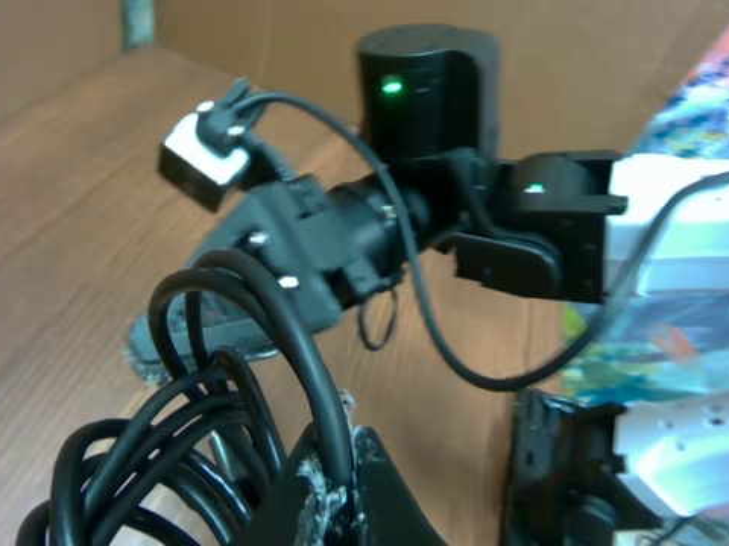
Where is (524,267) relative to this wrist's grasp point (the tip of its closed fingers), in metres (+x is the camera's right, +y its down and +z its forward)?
(0.084, -0.036, 0.154)

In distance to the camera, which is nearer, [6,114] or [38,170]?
[38,170]

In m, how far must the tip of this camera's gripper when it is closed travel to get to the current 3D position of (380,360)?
0.463

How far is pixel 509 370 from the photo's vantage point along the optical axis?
0.597 meters

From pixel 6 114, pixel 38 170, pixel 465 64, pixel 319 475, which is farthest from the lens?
pixel 6 114

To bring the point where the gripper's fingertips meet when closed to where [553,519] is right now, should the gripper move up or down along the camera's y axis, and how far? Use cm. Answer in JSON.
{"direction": "down", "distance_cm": 15.8}

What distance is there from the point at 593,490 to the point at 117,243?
1.723 feet

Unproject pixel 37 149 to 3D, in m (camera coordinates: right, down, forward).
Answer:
(-0.420, -0.159, 0.615)

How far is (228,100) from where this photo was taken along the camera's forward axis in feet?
0.806

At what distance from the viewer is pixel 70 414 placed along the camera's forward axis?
1.388 feet

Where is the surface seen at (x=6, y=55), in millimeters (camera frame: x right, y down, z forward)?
(-451, -275, 602)

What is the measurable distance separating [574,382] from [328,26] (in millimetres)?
930

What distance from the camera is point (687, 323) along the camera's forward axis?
95.4 centimetres

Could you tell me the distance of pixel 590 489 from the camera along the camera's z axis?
0.352m

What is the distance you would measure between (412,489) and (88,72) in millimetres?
757

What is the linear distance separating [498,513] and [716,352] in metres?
0.755

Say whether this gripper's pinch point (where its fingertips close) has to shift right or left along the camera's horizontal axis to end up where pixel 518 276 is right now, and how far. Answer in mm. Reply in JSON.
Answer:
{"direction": "right", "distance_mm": 82}

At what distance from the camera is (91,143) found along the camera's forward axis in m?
0.650

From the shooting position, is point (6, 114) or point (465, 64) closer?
point (465, 64)

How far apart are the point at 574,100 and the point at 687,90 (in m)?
0.147

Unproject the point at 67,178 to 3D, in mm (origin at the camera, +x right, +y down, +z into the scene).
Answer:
(-369, -118, 598)

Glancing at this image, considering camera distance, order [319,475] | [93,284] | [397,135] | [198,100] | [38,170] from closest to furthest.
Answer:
[319,475]
[397,135]
[93,284]
[38,170]
[198,100]

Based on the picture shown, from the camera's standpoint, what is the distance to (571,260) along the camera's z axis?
25.1 cm

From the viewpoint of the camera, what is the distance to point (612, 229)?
0.773ft

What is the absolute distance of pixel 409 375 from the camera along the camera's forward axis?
1.811ft

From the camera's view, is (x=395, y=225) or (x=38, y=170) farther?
(x=38, y=170)

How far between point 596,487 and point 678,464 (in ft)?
0.186
